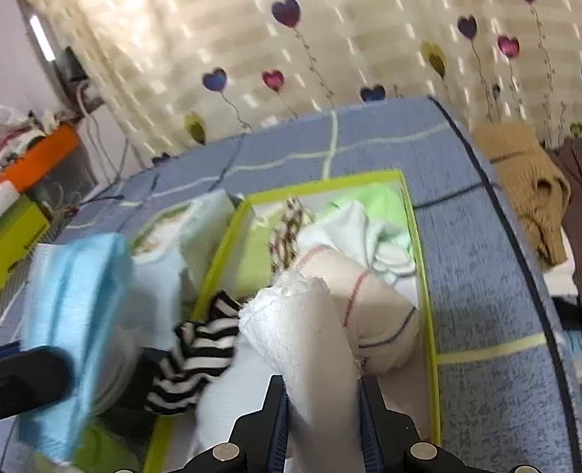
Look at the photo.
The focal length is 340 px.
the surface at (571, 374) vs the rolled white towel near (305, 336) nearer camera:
the rolled white towel near (305, 336)
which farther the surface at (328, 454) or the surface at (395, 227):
the surface at (395, 227)
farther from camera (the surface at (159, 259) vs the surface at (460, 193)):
the surface at (460, 193)
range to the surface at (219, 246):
290 mm
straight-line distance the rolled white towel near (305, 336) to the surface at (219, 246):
195 mm
